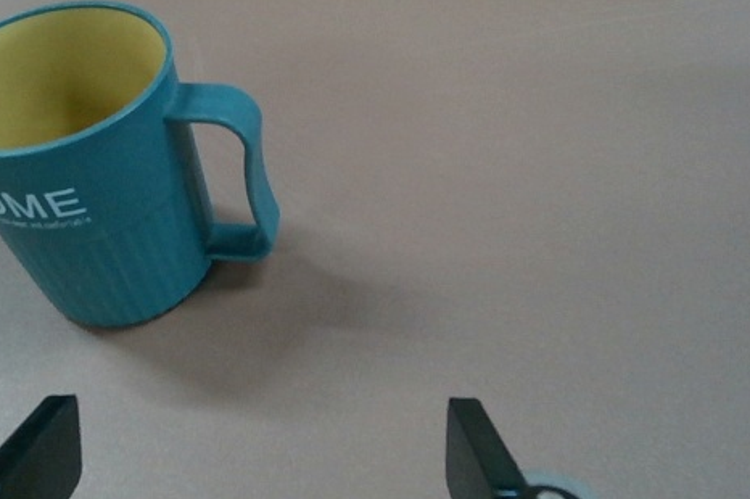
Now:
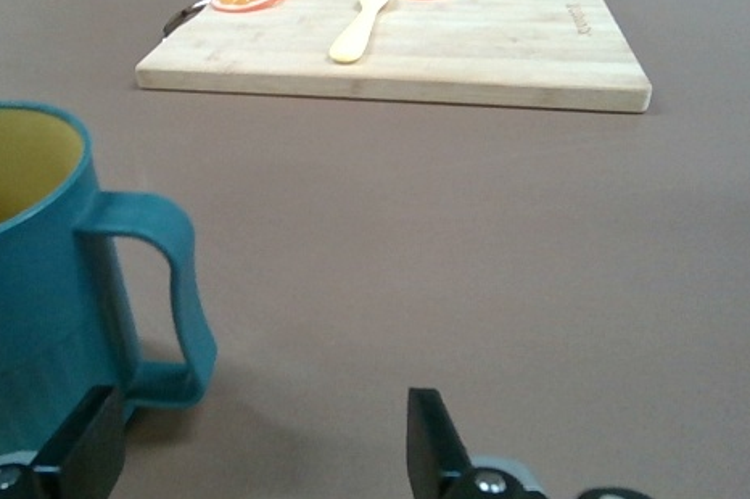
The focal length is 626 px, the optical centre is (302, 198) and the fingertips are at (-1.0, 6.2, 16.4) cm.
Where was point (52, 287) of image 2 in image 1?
[150, 166]
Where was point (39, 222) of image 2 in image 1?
[139, 115]
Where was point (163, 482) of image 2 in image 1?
[239, 317]
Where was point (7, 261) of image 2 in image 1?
[116, 147]
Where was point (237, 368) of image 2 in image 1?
[295, 227]
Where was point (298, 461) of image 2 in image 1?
[349, 302]
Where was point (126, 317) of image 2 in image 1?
[203, 188]
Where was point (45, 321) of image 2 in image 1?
[146, 193]
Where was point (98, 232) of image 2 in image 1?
[184, 120]
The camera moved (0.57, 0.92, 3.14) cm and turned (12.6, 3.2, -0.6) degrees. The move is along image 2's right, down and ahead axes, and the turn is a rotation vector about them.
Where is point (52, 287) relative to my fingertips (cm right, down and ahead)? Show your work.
Same point in image 1: (150, 166)
Lens distortion: small
With the camera's turn undone = (150, 166) rotated by (-12.6, -3.2, 0.6) degrees = (110, 303)
Parallax in x = 110 - 52 = 58 px
Pixels from centre = 110 - 302 = -192 px
Depth = (focal length × move right - pixels from centre × move ahead) / parallax = (626 × 0.57 - (-192) × 3.14) / 58 = (356.82 - (-602.88)) / 58 = 959.7 / 58 = 16.5 cm
Right of the camera = (x - centre x) × depth / focal length = (52 - 302) × 16.5 / 626 = -6.6 cm
Down from the camera = (y - centre y) × depth / focal length = (287 - 198) × 16.5 / 626 = 2.3 cm
From the fingertips = (right, down, depth) - fingertips = (-6.6, 2.3, 16.5) - (-1.0, 6.2, 16.4) = (-5.6, -3.9, 0.1) cm
If I closed now, would that point be between the fingertips? no
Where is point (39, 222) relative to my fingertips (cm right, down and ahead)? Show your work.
Same point in image 1: (139, 115)
Lens distortion: small
With the camera's turn undone = (139, 115) rotated by (-12.6, -3.2, 0.6) degrees = (102, 251)
Parallax in x = 102 - 39 = 63 px
Pixels from centre = 102 - 302 = -200 px
Depth = (focal length × move right - pixels from centre × move ahead) / parallax = (626 × 0.57 - (-200) × 3.14) / 63 = (356.82 - (-628)) / 63 = 984.82 / 63 = 15.6 cm
Right of the camera = (x - centre x) × depth / focal length = (39 - 302) × 15.6 / 626 = -6.6 cm
Down from the camera = (y - centre y) × depth / focal length = (222 - 198) × 15.6 / 626 = 0.6 cm
From the fingertips = (right, down, depth) - fingertips = (-6.6, 0.6, 15.6) - (-1.0, 6.2, 16.4) = (-5.6, -5.6, -0.8) cm
If I closed now, would that point be between the fingertips? no
